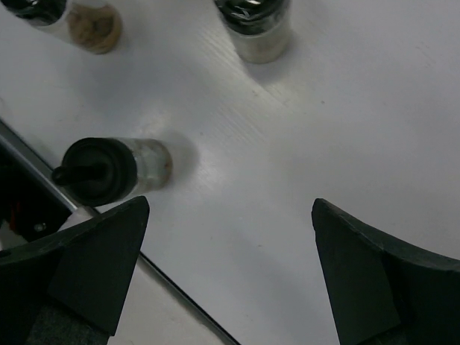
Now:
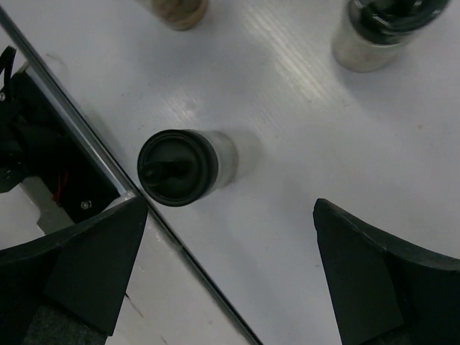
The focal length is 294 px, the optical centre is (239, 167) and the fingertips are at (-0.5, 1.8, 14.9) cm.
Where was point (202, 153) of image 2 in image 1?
[115, 155]
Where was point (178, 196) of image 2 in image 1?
[96, 196]
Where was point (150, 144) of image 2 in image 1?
[71, 153]
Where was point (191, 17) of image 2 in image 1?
[106, 40]
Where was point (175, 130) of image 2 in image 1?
[91, 138]
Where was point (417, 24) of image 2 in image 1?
[269, 10]
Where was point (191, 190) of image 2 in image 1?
[109, 190]
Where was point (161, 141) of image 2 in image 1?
[79, 149]
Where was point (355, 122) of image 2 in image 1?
[267, 108]
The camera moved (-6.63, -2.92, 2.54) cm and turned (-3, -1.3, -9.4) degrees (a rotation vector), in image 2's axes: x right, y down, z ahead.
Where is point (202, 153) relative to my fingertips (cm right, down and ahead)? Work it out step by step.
Match in image 1: (115, 155)
Lens distortion: small
With the camera's turn undone = (115, 155) rotated by (3, 1.3, 9.4) degrees = (127, 120)
Parallax in x = 127 - 202 = -75 px
Pixels from centre = 127 - 239 = -112 px
Depth = (focal length × move right - pixels from centre × move ahead) / parallax = (294 × (-6.63) - (-112) × 2.54) / (-75) = (-1949.22 - (-284.48)) / (-75) = -1664.74 / (-75) = 22.2 cm
Right of the camera = (x - centre x) × depth / focal length = (202 - 239) × 22.2 / 294 = -2.8 cm
Down from the camera = (y - centre y) × depth / focal length = (153 - 167) × 22.2 / 294 = -1.1 cm
From the fingertips = (right, down, depth) - fingertips = (-2.8, -1.1, 22.2) - (-0.5, 1.8, 14.9) = (-2.3, -2.9, 7.3) cm
Between the fingers? no
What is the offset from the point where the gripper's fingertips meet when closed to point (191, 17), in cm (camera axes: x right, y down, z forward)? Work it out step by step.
Match in image 1: (106, 40)
Lens distortion: small
With the camera's turn undone = (106, 40) rotated by (3, 1.3, 9.4) degrees = (135, 3)
Parallax in x = 135 - 191 = -56 px
Pixels from centre = 135 - 239 = -104 px
Depth = (focal length × move right - pixels from centre × move ahead) / parallax = (294 × (-6.63) - (-104) × 2.54) / (-56) = (-1949.22 - (-264.16)) / (-56) = -1685.06 / (-56) = 30.1 cm
Right of the camera ≈ -5.0 cm
Down from the camera ≈ -15.5 cm
From the fingertips = (right, down, depth) - fingertips = (-5.0, -15.5, 30.1) - (-0.5, 1.8, 14.9) = (-4.5, -17.3, 15.2) cm
Between the fingers? no
